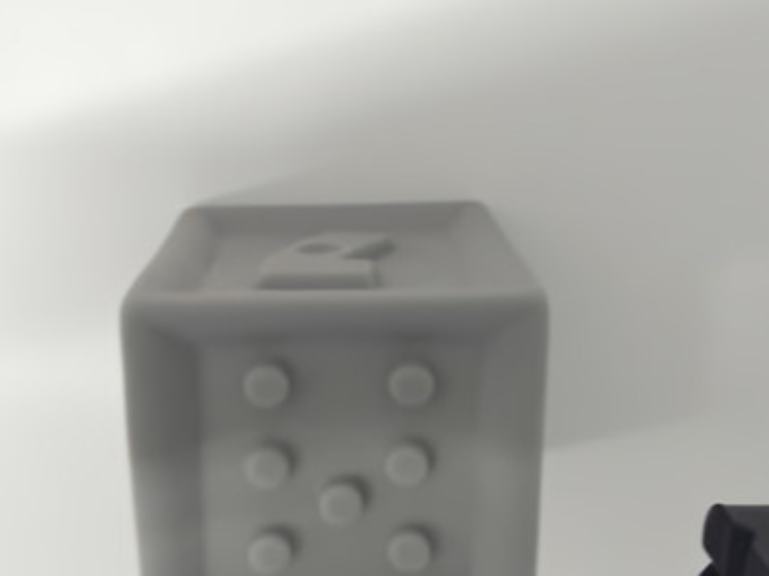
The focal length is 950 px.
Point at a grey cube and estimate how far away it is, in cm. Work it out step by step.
Location: (337, 359)
Edge pixels: (129, 425), (541, 425)
Span in the image = 541 - 129 = 412 px
Physical span ≈ 5.4 cm
Depth = focal length * physical span / span in the image = 950 * 5.4 / 412 = 12.5 cm
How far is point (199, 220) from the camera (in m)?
0.16
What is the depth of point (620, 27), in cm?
16.0
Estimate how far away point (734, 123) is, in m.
0.17
